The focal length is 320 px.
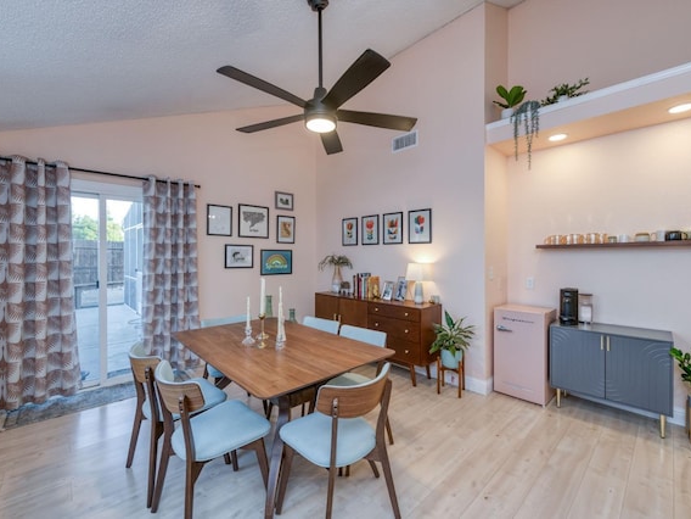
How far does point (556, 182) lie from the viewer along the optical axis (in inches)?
126

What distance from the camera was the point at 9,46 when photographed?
1.68 m

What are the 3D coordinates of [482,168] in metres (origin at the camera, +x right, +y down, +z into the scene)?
(1.42, -0.93, 3.20)

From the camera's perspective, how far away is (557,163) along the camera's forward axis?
10.5 feet

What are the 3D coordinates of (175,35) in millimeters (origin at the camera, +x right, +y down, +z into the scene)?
(-1033, -1369, 1984)

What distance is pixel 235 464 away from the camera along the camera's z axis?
2.15 metres

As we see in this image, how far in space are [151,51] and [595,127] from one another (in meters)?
3.53

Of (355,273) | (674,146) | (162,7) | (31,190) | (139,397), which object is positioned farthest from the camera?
(355,273)

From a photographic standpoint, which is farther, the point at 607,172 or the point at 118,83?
the point at 607,172

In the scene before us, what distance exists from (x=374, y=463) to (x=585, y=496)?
4.14 feet

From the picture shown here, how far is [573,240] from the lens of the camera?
3.01 m

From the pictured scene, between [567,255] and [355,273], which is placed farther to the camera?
[355,273]

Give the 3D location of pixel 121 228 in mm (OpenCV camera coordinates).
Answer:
(-2481, -345, 3618)

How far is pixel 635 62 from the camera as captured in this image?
2718mm

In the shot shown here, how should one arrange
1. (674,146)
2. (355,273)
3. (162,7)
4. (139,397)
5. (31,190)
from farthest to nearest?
(355,273) → (31,190) → (674,146) → (139,397) → (162,7)

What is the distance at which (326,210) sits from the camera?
5073 mm

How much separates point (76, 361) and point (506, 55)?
5560mm

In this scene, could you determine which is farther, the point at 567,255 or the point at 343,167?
the point at 343,167

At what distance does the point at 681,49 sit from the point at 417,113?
90.2 inches

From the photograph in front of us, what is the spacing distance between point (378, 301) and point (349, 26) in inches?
108

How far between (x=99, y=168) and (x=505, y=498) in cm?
448

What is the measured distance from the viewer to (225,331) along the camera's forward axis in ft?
8.78

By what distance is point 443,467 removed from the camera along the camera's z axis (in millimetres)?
2115
